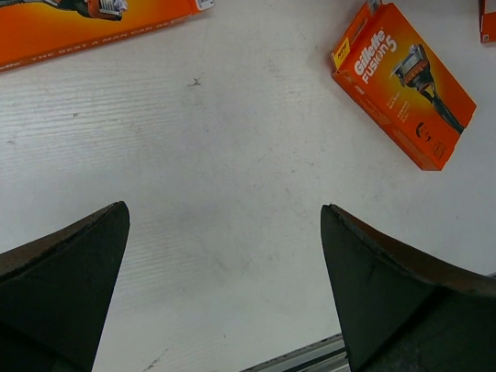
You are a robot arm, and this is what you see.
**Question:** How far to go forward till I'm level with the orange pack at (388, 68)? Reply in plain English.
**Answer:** Measured along the approach axis, the fingertips are short of the orange pack at (388, 68) by 10 in.

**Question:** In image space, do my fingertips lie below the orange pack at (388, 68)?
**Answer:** Yes.

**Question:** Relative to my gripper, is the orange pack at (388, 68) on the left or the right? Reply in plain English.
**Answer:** Compared with the jaws, the orange pack at (388, 68) is off to the right.

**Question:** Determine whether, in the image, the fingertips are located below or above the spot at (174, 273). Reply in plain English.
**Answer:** The fingertips appear above the spot at (174, 273) in the image.

